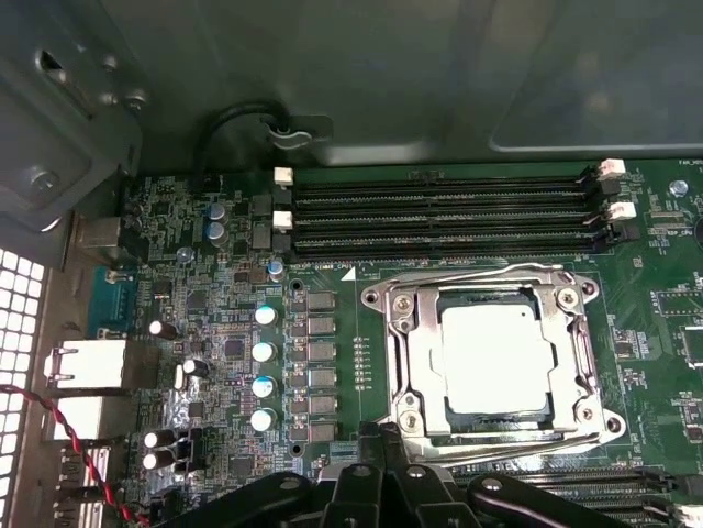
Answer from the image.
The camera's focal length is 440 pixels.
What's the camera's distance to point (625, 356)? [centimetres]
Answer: Roughly 18.0 cm from the viewpoint.
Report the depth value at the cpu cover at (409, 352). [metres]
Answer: Somewhere near 0.175 m.
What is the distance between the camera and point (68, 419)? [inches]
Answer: That's 5.8 in.
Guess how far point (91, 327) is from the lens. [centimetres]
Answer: Depth: 17.3 cm.
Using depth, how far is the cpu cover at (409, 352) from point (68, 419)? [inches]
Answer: Looks like 4.9 in.
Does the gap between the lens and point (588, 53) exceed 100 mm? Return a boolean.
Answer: true
